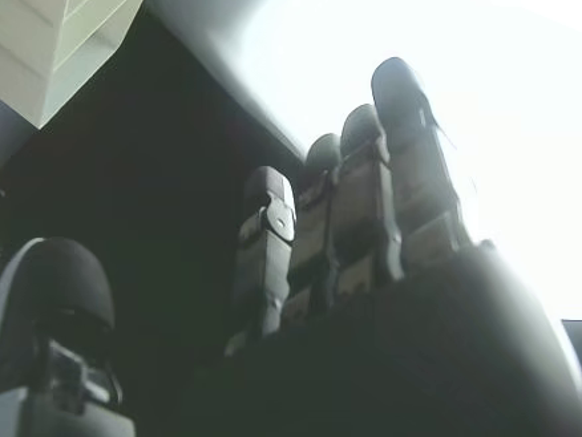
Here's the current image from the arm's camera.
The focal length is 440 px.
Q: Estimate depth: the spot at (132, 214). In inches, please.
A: 33.4 inches
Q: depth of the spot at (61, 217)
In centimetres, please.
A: 84.8 centimetres
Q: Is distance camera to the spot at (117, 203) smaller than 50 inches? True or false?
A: true
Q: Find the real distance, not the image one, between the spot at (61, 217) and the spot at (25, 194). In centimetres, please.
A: 7.8 centimetres
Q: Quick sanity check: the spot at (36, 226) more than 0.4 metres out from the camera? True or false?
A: true
